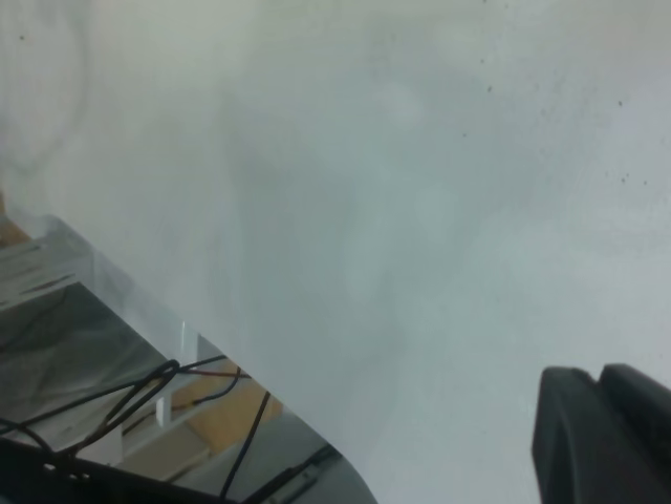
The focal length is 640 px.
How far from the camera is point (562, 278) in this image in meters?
0.234

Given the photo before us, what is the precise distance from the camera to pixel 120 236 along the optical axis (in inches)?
17.86

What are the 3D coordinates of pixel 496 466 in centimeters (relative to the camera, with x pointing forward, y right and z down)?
(28.5, 7.4, 9.3)

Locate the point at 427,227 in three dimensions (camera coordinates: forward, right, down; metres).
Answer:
(0.267, 0.041, -0.013)

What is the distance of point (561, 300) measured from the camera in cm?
23.7

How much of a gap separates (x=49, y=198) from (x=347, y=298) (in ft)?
1.016

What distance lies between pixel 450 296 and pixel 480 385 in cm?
4.1

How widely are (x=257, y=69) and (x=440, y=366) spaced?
6.43 inches

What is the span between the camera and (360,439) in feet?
1.130

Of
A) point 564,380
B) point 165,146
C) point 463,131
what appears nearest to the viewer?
point 564,380

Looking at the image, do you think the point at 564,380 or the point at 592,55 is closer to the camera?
the point at 564,380

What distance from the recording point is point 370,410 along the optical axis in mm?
331

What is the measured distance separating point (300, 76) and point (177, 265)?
175 mm

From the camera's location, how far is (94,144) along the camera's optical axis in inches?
17.09

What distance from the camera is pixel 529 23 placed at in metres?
0.212

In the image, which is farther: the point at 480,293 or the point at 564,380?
the point at 480,293

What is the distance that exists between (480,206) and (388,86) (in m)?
0.061

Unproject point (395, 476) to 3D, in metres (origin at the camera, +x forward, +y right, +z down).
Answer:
(0.334, 0.034, 0.114)

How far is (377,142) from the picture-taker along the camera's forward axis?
0.270m

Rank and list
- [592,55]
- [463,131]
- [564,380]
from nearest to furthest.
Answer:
[564,380] < [592,55] < [463,131]

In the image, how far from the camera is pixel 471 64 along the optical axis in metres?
0.230

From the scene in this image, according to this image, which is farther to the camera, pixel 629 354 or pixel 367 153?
pixel 367 153

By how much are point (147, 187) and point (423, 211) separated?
0.211m
